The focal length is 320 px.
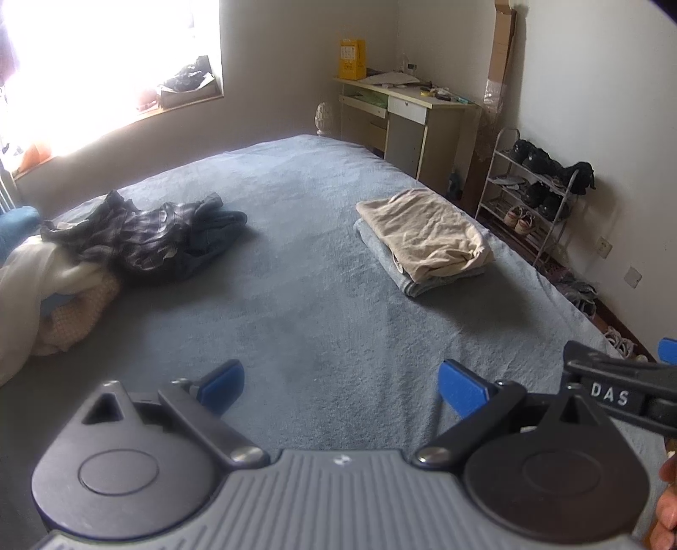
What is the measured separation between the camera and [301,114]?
1.79 meters

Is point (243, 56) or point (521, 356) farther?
point (243, 56)

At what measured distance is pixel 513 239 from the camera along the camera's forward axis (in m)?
1.41

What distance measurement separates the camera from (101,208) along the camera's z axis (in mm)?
558

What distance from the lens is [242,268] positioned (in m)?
0.64

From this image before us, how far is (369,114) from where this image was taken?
171.3 centimetres

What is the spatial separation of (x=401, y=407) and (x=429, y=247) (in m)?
0.30

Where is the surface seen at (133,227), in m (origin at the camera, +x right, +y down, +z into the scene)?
(-0.485, -0.140, 0.610)

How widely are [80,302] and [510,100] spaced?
1.90 meters

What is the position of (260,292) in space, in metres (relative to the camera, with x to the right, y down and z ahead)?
(-0.155, 0.009, 0.589)

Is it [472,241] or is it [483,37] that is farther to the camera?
[483,37]

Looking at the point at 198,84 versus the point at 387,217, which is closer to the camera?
the point at 387,217

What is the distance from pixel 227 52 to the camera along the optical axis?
4.423ft

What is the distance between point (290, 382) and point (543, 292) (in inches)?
22.91

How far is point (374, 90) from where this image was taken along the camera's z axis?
1.43 m

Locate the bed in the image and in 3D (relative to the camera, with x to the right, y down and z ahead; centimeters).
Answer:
[295,262], at (-9.3, -5.1, 64.7)

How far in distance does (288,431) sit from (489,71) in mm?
1749

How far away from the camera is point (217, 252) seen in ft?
2.17
